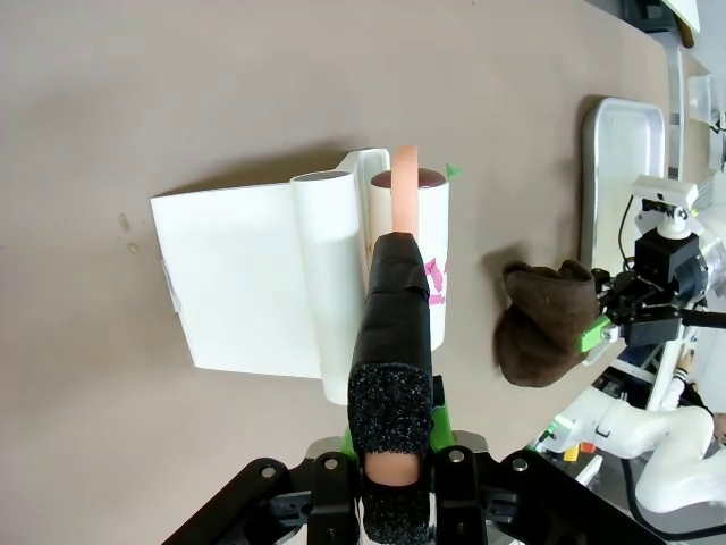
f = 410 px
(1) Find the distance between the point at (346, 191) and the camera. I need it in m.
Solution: 0.156 meters
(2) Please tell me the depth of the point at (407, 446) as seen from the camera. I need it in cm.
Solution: 9.3 centimeters
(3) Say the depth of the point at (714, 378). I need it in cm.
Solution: 241.3 centimeters
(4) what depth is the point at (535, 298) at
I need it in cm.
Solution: 33.8 centimeters
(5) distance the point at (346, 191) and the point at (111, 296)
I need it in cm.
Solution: 14.1 centimeters
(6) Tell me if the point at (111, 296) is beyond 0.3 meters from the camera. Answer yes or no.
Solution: no
